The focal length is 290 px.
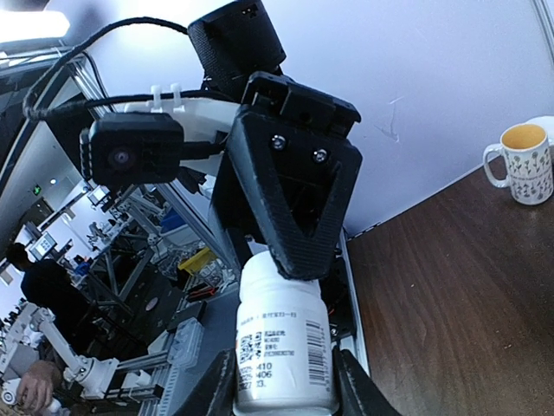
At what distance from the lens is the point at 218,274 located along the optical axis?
2.781ft

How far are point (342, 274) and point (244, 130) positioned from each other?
19.65 inches

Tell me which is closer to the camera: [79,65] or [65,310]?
[79,65]

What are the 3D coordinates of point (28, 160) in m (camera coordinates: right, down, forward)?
(-3.650, -0.648, 3.109)

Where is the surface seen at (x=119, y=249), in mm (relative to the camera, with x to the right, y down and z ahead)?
(-2274, 611, 3694)

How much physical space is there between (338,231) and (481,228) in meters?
0.465

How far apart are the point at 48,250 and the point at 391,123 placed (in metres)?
3.618

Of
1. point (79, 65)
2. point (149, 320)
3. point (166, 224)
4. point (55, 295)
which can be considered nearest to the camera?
point (79, 65)

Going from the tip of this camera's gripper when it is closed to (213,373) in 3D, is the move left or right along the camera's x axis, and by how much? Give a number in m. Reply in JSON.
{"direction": "left", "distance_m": 0.020}

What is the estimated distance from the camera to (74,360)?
670 mm

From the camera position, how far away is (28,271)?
1.650 m

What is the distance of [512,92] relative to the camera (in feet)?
1.672

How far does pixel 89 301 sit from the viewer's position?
2.270m

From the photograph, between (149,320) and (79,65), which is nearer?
(79,65)

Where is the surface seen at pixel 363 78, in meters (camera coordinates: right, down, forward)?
(0.168, -0.257, 0.542)

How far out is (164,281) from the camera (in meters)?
3.171

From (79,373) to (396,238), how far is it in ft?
3.229

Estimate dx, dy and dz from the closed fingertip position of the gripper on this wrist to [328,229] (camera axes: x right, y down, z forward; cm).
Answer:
(1.6, -4.6, 1.8)

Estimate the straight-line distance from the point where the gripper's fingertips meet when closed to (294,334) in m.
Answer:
0.022

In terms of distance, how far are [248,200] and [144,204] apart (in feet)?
4.069

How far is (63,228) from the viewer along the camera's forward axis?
297.6 centimetres

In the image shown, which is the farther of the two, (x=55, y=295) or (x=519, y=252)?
(x=55, y=295)

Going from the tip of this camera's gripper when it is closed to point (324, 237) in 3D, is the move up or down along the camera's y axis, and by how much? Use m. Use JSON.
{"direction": "up", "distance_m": 0.043}

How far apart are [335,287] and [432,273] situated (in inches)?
6.96

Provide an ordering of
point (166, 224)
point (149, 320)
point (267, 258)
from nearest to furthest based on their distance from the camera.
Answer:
point (267, 258)
point (166, 224)
point (149, 320)

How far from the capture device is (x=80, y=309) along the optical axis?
2.111 m

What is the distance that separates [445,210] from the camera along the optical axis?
1.746 feet
